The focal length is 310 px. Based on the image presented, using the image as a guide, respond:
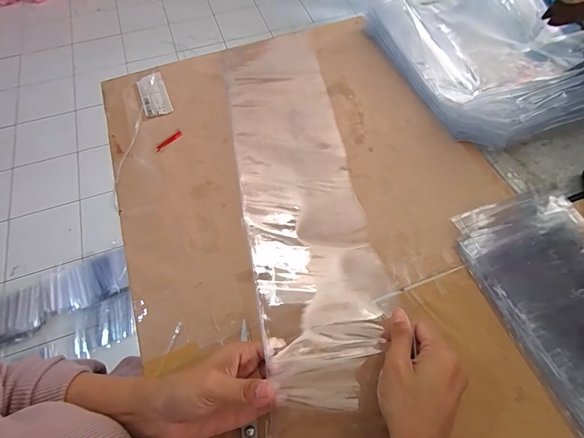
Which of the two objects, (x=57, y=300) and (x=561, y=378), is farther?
(x=57, y=300)

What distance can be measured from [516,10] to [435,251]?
20.26 inches

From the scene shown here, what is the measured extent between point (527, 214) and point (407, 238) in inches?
5.67

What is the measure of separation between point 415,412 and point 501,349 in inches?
5.42

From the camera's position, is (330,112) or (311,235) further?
(330,112)

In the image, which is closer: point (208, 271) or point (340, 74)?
point (208, 271)

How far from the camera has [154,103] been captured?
47.7 centimetres

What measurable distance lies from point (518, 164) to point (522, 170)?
0.010 metres

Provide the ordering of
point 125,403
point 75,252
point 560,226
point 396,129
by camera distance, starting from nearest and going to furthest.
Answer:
point 125,403, point 560,226, point 396,129, point 75,252

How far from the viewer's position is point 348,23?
56.2 cm

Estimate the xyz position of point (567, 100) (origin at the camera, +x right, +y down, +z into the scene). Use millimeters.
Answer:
(349, -150, 396)

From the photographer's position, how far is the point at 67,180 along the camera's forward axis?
1.498 m

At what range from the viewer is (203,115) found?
0.454 metres

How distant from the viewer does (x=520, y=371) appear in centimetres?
29.4

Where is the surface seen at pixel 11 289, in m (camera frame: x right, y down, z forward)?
(-1.055, 0.266, 1.180)

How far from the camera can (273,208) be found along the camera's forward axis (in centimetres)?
34.7

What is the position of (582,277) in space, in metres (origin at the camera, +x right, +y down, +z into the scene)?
(0.312, 0.063, 0.337)

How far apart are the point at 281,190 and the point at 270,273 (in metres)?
0.111

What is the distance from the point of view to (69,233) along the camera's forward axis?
1.346 metres

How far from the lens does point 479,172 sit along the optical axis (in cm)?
40.7

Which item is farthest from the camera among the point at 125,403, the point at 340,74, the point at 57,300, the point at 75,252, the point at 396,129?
the point at 75,252

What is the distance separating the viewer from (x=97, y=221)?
1.369 m

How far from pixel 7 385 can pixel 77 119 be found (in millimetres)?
1770
